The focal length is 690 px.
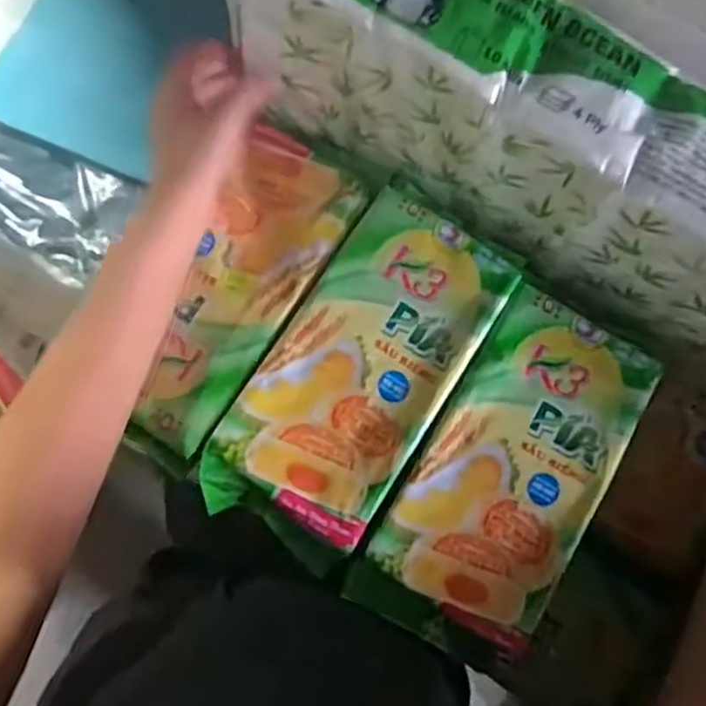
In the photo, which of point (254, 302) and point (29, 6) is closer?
point (254, 302)

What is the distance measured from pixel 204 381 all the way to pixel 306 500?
96 mm

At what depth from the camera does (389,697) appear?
1.458 ft

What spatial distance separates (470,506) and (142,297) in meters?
0.239

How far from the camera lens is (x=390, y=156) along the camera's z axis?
46.4 centimetres

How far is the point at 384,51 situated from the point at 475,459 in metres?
0.253

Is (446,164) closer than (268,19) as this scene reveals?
No

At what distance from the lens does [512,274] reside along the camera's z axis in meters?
0.452

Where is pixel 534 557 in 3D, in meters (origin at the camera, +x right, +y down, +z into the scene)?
(0.110, 0.122, 0.444)

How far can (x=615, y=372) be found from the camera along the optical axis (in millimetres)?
459

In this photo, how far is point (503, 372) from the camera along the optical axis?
0.456 meters

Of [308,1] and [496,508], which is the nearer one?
[308,1]

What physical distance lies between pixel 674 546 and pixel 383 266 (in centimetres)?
29.9

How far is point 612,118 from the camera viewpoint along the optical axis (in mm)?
362

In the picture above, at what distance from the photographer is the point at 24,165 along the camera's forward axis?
481mm

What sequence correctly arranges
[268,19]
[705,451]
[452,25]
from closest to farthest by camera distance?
[452,25], [268,19], [705,451]

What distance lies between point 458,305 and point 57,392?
0.811ft

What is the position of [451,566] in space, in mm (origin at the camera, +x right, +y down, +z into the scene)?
(58, 127, 438)

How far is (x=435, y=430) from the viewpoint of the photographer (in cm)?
44.5

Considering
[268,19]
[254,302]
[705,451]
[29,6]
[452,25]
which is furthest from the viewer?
[705,451]

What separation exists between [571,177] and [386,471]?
20.4cm

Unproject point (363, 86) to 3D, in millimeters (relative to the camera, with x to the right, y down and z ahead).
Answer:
(6, -161, 404)

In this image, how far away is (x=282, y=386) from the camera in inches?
17.11
